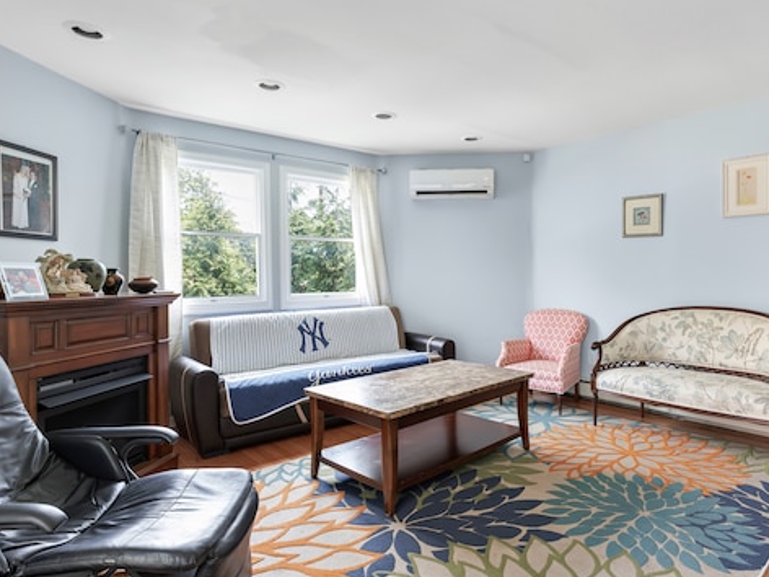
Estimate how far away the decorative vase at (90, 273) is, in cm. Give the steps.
Edges: (71, 261), (101, 290)
Real size: about 23.2 cm
Apparent size = sqrt((101 - 71)^2 + (290 - 261)^2) = 42 px
Focal length: about 510 px
Depth = focal length * real size / apparent size = 510 * 23.2 / 42 = 281.7 cm
